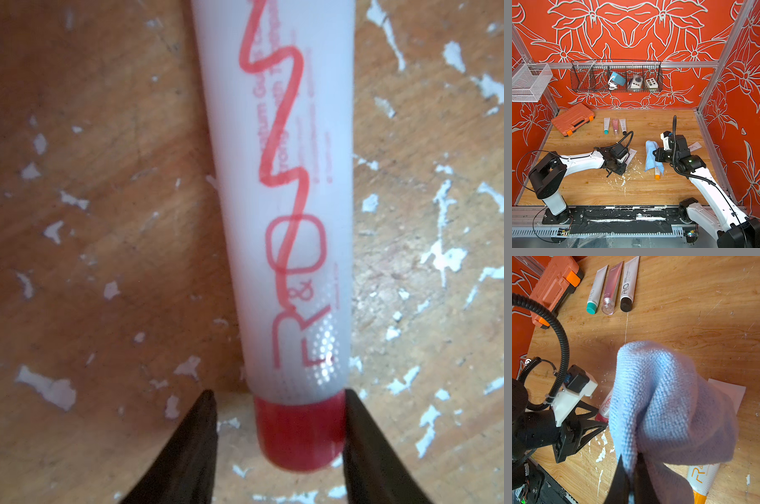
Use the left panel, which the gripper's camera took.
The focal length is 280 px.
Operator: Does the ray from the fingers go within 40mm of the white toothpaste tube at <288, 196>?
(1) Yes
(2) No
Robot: (2) No
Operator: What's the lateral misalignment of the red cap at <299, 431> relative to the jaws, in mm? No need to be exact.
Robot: 7mm right
